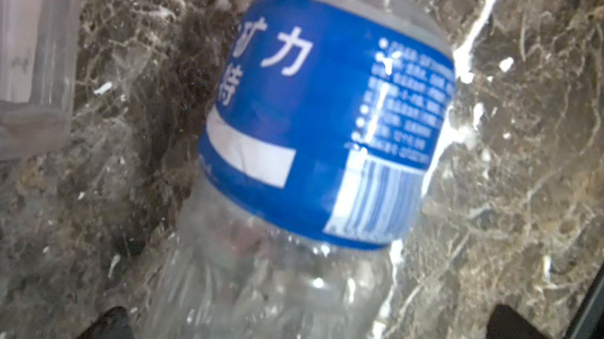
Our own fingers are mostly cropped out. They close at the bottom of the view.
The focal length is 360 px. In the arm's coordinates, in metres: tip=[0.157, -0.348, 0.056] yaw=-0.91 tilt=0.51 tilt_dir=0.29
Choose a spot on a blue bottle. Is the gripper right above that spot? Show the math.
Blue bottle: pixel (325, 120)
Where the gripper would land: (280, 261)
Error right in the picture ~ 0.001 m
Error up in the picture ~ 0.051 m
Picture right, in the arm's axes = (cos(yaw), sin(yaw)) = (cos(-0.91), sin(-0.91)) = (0.614, -0.790)
Picture up, in the arm's axes = (-sin(yaw), cos(yaw)) = (0.790, 0.614)
Move = error right * picture right + error up * picture up = 0.001 * (0.614, -0.790) + 0.051 * (0.790, 0.614) = (0.041, 0.031) m
Goal = tip + move = (0.157, -0.348) + (0.041, 0.031) = (0.198, -0.317) m
Length of the move = sqrt(0.041**2 + 0.031**2) = 0.051 m
Lined up (within 0.02 m)? 0.051 >= 0.02, so no
